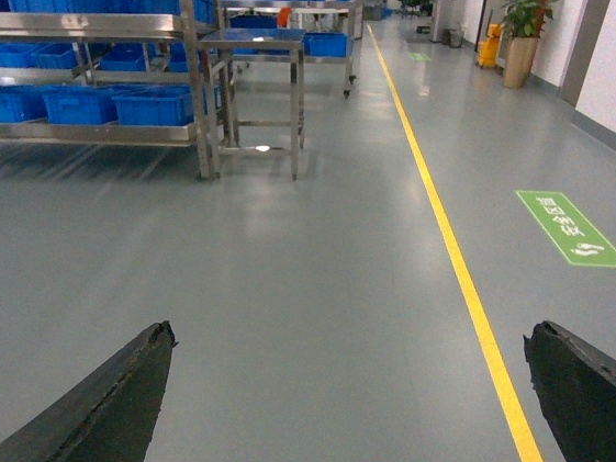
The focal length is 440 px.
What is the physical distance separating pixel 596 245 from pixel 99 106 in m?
2.609

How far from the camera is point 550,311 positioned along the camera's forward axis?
5.379 feet

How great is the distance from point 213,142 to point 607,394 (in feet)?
8.619

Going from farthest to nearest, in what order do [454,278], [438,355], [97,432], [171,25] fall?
[171,25]
[454,278]
[438,355]
[97,432]

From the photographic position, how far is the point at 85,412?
6.9 cm

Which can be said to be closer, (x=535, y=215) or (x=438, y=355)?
(x=438, y=355)

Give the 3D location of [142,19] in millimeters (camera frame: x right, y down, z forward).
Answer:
(-786, -1008, 2094)

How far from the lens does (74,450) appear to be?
6.4 cm

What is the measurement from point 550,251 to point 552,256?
0.034 meters

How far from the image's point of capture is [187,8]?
216.1 centimetres

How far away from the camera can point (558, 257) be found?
1.962 m

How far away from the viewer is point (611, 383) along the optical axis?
0.259 feet

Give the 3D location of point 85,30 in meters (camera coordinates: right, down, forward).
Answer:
(-1.079, -0.975, 2.135)

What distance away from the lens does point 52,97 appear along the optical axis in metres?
2.375

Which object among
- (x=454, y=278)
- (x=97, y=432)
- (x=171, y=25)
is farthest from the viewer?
(x=171, y=25)

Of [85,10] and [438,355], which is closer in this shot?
[438,355]

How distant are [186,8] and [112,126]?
0.731 m

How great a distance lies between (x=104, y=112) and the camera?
244.2 cm

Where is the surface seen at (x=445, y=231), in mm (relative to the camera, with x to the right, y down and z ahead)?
(669, 0, 2153)

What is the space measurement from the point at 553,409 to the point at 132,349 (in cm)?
8.6

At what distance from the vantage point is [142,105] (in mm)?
2342
